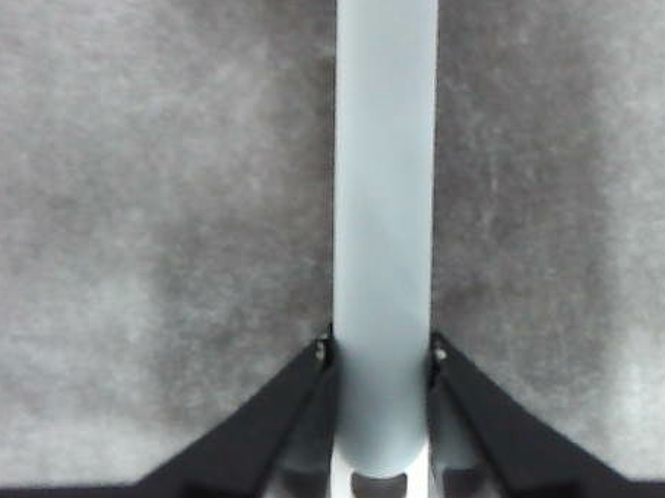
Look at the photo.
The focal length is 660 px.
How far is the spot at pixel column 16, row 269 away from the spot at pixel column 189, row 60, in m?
0.055

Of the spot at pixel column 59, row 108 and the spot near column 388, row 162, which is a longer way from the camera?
spot at pixel column 59, row 108

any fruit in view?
No, there's no fruit in view.

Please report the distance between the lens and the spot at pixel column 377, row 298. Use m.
0.115

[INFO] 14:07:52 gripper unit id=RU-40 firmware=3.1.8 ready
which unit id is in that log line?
The unit id is RU-40.

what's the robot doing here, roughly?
gripping or picking up a long pale object

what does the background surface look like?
It's a mottled, blotchy grey.

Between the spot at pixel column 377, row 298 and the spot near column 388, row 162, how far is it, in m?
0.024

